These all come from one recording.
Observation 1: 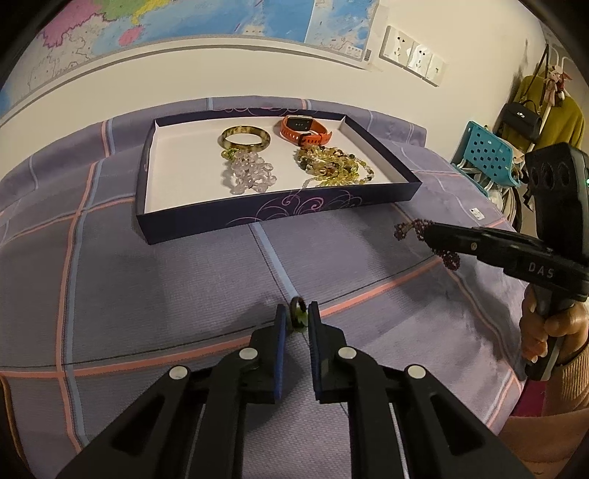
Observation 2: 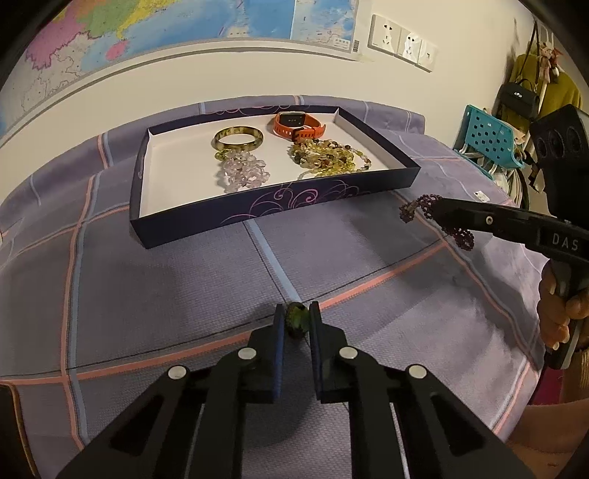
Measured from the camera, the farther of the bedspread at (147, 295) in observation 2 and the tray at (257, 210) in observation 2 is the tray.
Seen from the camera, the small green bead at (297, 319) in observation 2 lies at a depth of 4.8 inches.
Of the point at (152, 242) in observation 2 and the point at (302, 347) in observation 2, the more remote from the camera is the point at (152, 242) in observation 2.
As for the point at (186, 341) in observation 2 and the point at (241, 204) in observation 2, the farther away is the point at (241, 204) in observation 2.
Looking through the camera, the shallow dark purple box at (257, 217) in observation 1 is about 7.1 inches away.
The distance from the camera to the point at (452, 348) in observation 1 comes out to 5.2 inches.
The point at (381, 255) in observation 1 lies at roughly 7.3 inches from the camera.
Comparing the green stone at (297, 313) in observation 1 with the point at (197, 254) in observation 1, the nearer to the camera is the green stone at (297, 313) in observation 1.
